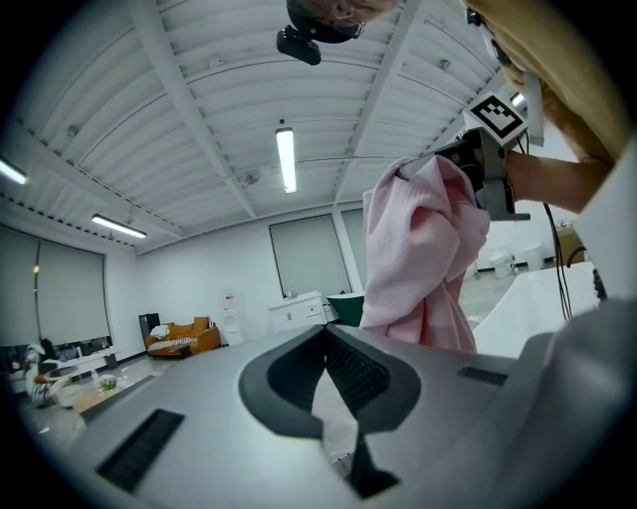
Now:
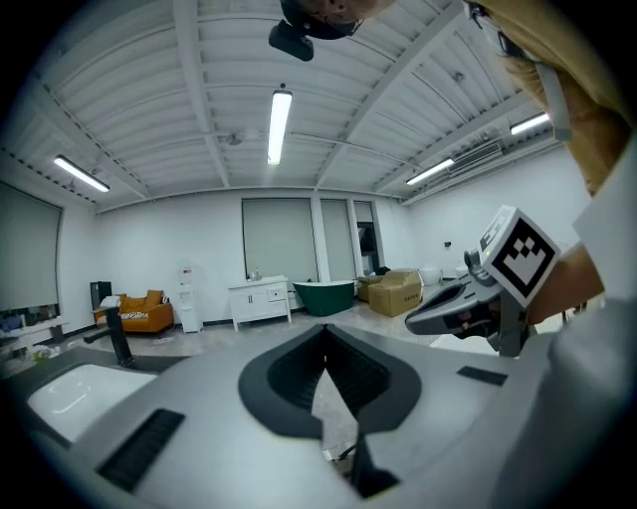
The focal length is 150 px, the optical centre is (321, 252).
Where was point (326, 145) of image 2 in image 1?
[336, 163]
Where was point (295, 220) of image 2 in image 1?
[321, 236]
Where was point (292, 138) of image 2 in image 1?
[302, 166]
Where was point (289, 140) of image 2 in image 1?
[300, 168]
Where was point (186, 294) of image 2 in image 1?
[231, 318]
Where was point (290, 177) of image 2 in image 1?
[309, 198]
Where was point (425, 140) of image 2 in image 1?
[431, 134]
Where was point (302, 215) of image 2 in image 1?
[327, 230]
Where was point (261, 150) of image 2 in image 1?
[277, 181]
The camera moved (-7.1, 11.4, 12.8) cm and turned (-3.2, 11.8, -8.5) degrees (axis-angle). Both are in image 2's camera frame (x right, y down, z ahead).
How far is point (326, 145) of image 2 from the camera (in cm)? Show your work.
Same point in image 1: (336, 163)
Lens distortion: too large to triangulate
Estimated depth ~ 218.0 cm
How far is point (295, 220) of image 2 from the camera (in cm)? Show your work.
Same point in image 1: (321, 236)
Lens distortion: small
Corrected for the turn = (321, 236) rotated by (3.2, -11.8, 8.5) degrees = (293, 225)
Parallax in y = 225 - 220 = 5 px, too small to triangulate
Estimated depth ~ 332.5 cm
